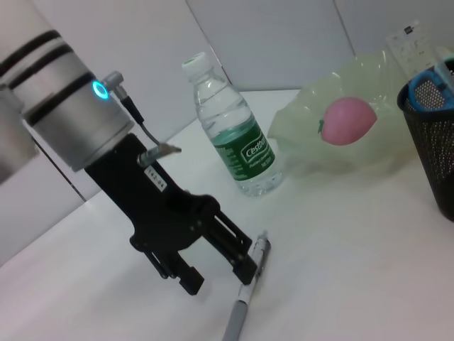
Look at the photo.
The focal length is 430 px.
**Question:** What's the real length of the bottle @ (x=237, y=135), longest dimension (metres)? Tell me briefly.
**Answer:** In real life, the bottle @ (x=237, y=135) is about 0.18 m long.

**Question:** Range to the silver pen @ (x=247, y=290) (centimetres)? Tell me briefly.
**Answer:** The camera is separated from the silver pen @ (x=247, y=290) by 39 cm.

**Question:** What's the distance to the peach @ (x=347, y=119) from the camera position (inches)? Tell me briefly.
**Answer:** The camera is separated from the peach @ (x=347, y=119) by 18 in.

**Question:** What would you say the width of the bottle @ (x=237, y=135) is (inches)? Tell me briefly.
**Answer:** The physical width of the bottle @ (x=237, y=135) comes out to 2 in.

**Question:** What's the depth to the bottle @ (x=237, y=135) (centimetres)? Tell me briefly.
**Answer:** The range from the camera to the bottle @ (x=237, y=135) is 49 cm.

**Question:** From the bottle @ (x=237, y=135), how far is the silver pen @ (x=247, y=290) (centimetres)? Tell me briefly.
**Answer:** From the bottle @ (x=237, y=135) to the silver pen @ (x=247, y=290) it is 18 cm.

